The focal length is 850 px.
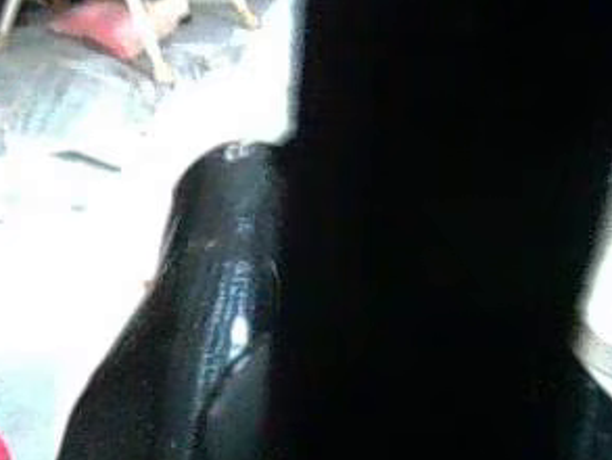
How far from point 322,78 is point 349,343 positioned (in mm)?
18

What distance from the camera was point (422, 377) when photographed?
58 millimetres

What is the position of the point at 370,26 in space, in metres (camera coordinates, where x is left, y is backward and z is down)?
(-0.004, -0.054, -0.013)

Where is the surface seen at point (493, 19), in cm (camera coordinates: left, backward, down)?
(-1.2, -5.3, -1.3)

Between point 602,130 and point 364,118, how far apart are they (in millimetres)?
16

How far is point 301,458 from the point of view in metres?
0.059

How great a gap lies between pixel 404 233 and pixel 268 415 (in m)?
0.016

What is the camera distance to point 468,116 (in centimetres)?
5.5

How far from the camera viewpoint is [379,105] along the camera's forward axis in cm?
5.5

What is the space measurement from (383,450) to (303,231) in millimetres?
16

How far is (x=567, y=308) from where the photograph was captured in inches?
2.32

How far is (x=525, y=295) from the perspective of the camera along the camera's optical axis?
0.057m

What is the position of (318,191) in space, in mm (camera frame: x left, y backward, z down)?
(-1, -57, -3)

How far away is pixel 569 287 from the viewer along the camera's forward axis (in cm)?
5.9

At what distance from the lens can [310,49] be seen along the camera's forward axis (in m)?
0.056

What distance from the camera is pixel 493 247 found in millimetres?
56

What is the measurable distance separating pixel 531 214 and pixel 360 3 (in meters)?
0.018
